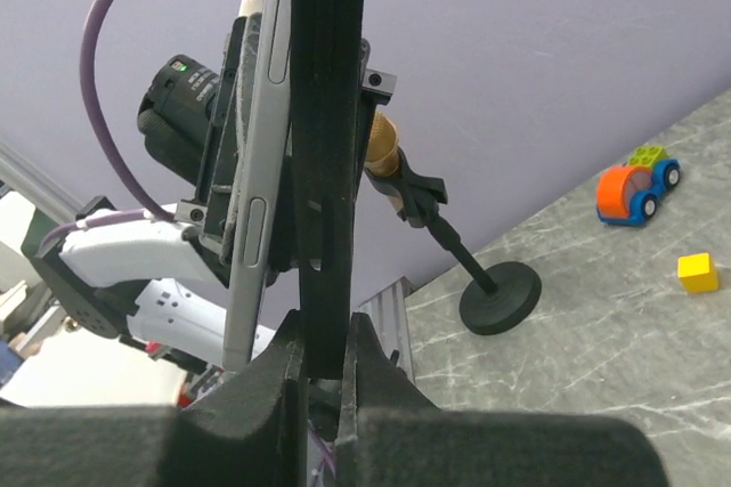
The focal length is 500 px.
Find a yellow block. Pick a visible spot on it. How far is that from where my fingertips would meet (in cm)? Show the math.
Where the fingertips would meet: at (331, 322), depth ≈ 14.9 cm
Yellow block: at (696, 265), depth ≈ 44.6 cm
Ahead = object depth − fingertip depth = 44.6 − 14.9 = 29.7 cm
Right of the fingertips ≈ 31.9 cm
Down from the fingertips ≈ -1.4 cm
Distance = √(ahead² + right² + down²) = √(29.7² + 31.9² + (-1.4)²) = 43.6 cm
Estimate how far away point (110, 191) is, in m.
0.734
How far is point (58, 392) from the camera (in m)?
2.428
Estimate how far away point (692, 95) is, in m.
0.656
